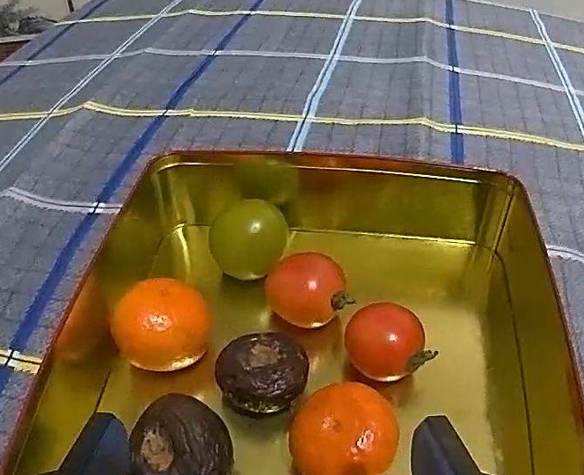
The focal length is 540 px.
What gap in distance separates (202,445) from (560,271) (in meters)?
0.198

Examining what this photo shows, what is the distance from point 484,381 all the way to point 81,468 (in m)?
0.173

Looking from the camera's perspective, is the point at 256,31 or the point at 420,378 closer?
the point at 420,378

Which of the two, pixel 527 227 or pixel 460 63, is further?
pixel 460 63

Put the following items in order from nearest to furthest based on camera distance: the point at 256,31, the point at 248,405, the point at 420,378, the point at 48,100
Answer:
the point at 248,405 → the point at 420,378 → the point at 48,100 → the point at 256,31

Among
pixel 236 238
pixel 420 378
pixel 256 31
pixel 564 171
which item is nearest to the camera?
pixel 420 378

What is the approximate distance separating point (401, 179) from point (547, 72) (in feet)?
0.926

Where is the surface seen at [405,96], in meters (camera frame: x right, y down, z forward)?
(0.084, -0.105, 0.386)

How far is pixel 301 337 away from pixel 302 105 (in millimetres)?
202

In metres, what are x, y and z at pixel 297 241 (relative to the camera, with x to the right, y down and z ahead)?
(0.003, 0.002, 0.273)

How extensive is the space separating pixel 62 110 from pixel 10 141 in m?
0.050

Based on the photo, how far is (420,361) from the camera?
0.661 feet

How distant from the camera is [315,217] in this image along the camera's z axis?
27.2 centimetres

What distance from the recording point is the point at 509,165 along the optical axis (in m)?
0.323

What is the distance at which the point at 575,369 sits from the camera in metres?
0.156

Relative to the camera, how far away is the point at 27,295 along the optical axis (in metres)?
0.253

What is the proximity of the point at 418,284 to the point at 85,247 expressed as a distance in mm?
174

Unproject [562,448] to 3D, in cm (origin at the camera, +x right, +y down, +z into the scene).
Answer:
(9.1, 6.8, 15.5)

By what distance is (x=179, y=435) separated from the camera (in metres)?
0.166

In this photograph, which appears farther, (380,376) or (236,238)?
(236,238)

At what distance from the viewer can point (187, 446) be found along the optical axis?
16.4 cm

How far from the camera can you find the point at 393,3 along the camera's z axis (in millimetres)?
549

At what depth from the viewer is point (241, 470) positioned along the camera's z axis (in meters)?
0.186
